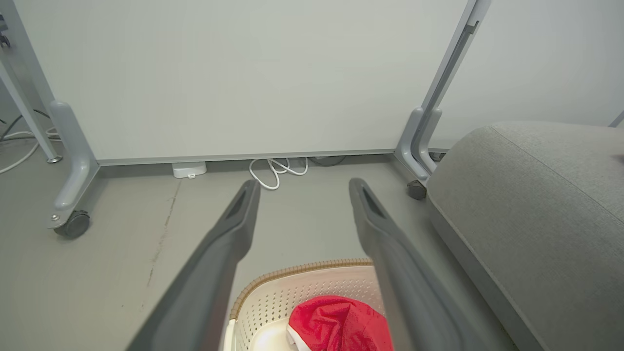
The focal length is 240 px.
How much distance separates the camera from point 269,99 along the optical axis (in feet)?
2.04

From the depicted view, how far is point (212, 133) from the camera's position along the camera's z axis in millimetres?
644

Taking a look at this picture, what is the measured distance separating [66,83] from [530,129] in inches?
38.66

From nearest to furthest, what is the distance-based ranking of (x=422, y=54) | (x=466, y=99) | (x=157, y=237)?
(x=157, y=237) → (x=422, y=54) → (x=466, y=99)

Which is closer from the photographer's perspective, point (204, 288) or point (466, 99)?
point (204, 288)

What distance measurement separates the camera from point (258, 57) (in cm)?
55.1

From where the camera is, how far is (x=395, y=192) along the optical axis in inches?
31.80

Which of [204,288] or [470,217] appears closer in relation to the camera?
[204,288]

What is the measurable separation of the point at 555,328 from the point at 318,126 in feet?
2.11

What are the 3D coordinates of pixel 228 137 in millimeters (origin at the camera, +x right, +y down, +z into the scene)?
(-233, -87, 664)

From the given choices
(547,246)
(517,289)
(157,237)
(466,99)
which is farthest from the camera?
(466,99)

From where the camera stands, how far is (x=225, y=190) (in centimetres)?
69.6

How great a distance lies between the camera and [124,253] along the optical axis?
0.51 meters

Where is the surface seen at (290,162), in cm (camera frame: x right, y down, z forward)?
(-7.4, -2.2, 84.0)

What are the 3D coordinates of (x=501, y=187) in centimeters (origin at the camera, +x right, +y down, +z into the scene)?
(36.2, 3.7, 44.2)

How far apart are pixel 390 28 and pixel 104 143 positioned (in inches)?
30.54

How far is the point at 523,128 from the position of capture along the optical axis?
0.48 meters

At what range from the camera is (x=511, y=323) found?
42.3cm

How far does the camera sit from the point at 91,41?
0.45m

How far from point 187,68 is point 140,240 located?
412mm

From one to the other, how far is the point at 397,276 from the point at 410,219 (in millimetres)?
727

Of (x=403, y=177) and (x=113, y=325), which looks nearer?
(x=113, y=325)

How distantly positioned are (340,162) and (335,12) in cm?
48.3
